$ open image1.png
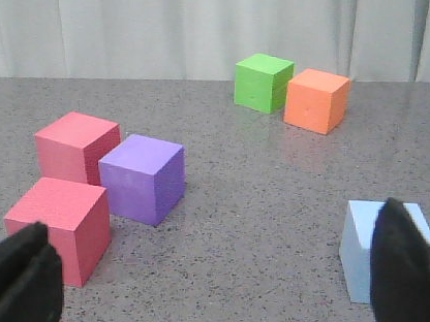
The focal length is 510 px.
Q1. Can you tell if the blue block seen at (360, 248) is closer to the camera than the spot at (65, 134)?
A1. Yes.

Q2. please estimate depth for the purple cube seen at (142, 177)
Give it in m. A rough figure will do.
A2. 0.46 m.

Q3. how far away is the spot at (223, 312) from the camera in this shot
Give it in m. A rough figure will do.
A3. 0.40 m.

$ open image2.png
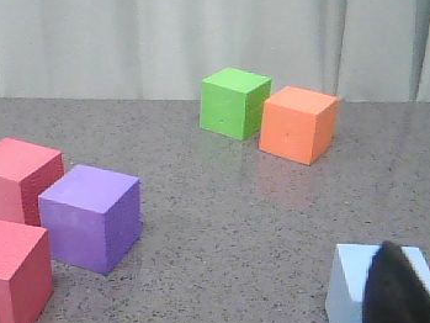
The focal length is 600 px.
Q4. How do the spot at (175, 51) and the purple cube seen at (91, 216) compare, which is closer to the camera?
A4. The purple cube seen at (91, 216).

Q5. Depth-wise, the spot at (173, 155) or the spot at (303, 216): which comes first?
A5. The spot at (303, 216).

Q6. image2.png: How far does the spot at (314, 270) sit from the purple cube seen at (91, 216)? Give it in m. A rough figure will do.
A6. 0.19 m.

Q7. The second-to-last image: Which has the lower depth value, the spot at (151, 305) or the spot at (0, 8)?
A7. The spot at (151, 305).

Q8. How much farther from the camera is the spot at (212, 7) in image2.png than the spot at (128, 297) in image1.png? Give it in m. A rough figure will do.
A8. 0.34 m.

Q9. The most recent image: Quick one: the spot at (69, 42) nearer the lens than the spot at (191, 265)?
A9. No.

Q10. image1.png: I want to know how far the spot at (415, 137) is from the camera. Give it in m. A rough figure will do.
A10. 0.64 m.

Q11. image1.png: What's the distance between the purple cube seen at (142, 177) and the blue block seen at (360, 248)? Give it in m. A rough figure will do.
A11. 0.20 m.

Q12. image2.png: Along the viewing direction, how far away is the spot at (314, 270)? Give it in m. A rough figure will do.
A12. 0.50 m.

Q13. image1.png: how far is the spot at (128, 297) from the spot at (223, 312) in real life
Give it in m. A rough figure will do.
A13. 0.08 m.

